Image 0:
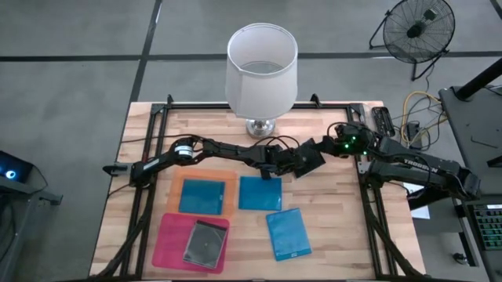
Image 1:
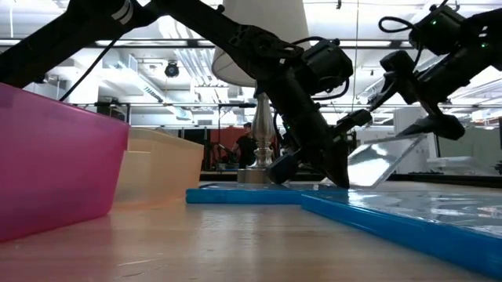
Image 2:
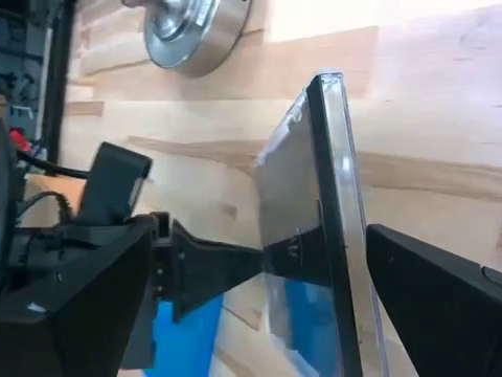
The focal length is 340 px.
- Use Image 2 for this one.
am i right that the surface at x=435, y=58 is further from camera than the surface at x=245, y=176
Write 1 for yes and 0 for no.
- 0
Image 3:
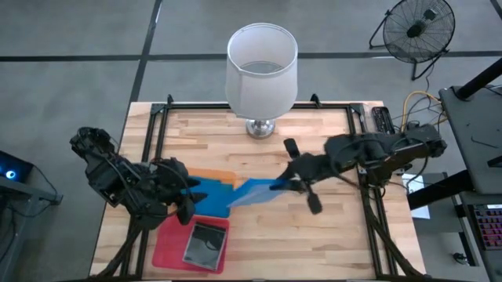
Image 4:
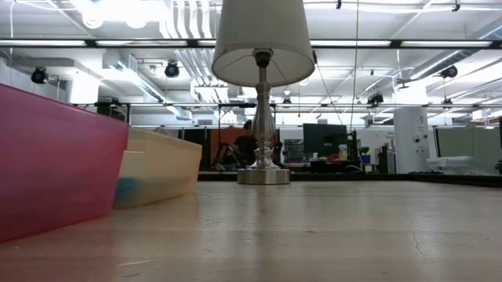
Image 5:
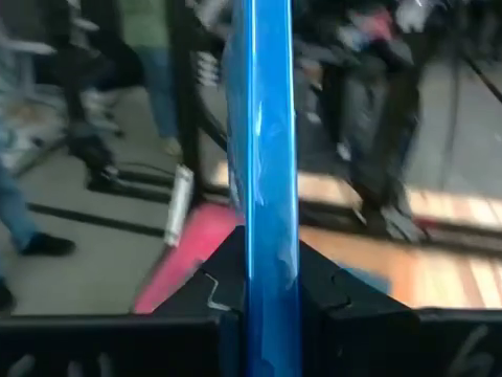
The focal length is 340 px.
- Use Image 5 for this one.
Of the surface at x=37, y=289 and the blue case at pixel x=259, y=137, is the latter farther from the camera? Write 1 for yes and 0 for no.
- 0
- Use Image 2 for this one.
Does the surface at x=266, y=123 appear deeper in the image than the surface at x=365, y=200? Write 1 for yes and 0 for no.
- 1
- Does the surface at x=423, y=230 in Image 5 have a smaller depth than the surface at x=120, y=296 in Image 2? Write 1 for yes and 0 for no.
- 0
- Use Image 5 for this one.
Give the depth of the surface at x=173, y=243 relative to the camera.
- around 65.1 centimetres
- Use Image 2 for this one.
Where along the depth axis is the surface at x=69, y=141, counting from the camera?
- around 58.9 centimetres
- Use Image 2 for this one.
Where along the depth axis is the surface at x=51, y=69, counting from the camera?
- around 63.8 centimetres
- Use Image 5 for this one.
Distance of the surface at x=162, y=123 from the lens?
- around 243.5 centimetres
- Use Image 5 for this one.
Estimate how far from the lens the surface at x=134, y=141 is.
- around 268.3 centimetres
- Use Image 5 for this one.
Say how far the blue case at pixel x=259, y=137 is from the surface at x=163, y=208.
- around 201.7 centimetres
